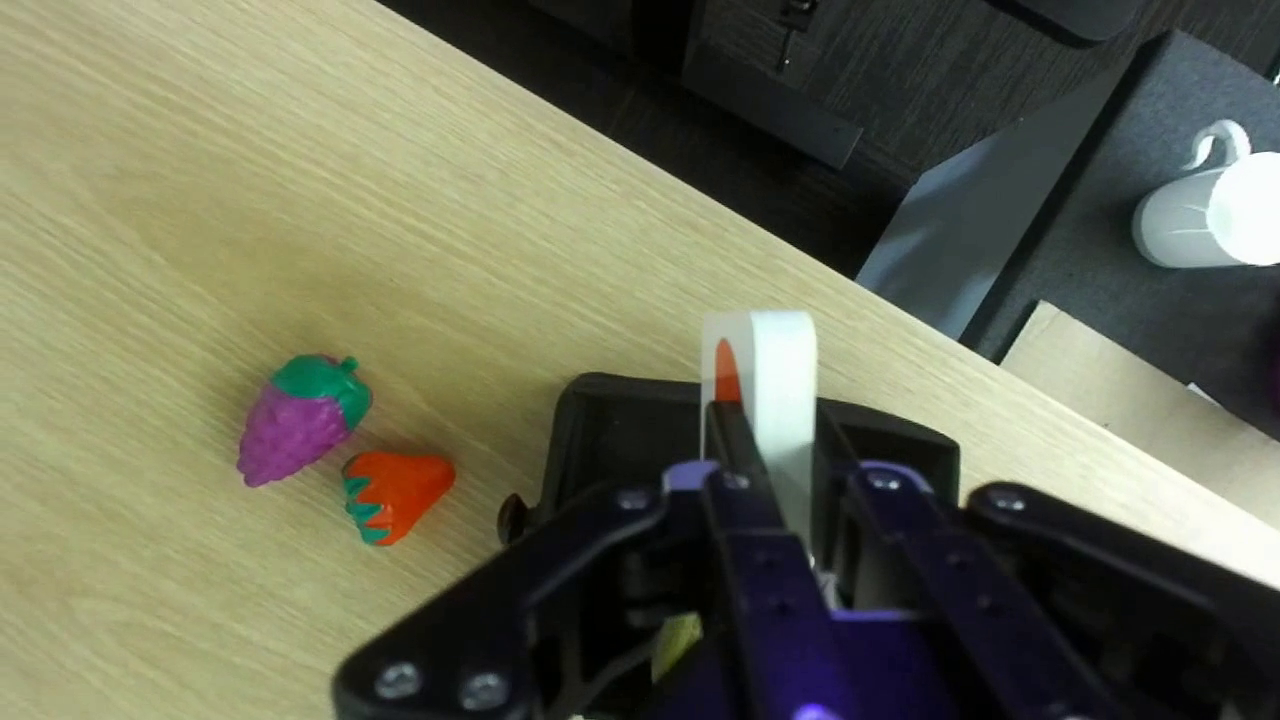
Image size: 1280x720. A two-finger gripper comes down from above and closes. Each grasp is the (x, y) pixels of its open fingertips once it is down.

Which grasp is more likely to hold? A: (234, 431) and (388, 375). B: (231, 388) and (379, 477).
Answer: A

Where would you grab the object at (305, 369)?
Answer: [[230, 461], [386, 365]]

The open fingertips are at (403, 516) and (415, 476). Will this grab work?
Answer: No

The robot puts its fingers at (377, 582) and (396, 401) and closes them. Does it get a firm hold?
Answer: Yes

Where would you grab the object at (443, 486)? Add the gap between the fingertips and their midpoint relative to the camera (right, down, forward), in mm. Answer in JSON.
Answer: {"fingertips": [[380, 551], [407, 434]], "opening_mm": 59, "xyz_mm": [-119, 63, 357]}

